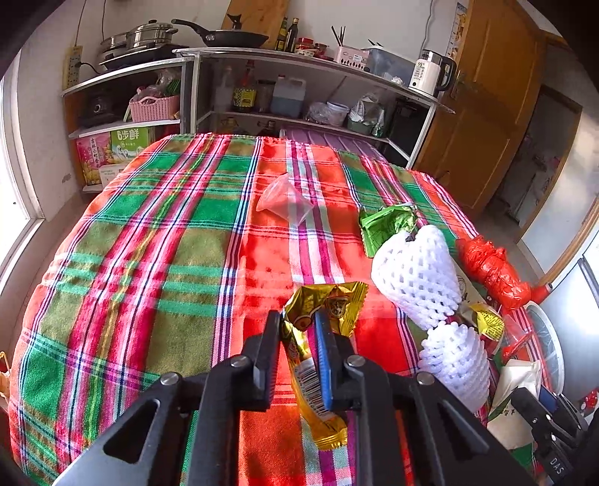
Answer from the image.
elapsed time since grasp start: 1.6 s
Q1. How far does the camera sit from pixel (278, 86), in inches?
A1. 35.2

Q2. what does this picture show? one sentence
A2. A black gripper at a gold wrapper on a plaid-covered table, with kitchen shelves in the background.

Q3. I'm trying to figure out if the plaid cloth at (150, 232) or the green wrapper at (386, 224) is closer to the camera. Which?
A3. plaid cloth

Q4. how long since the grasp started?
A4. 1.6 s

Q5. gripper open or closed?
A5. Partly open, jaws slightly apart

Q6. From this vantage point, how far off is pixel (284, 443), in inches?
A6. 3.7

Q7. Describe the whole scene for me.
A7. A two-jaw gripper is over a table covered with a red and green plaid cloth, with a gold wrapper at its jaws. Items in white foam netting, a green wrapper and a red plastic bag sit on the right side of the table. Behind it are shelves with pans, bottles and a kettle, next to a wooden door.

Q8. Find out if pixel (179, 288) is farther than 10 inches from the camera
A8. no

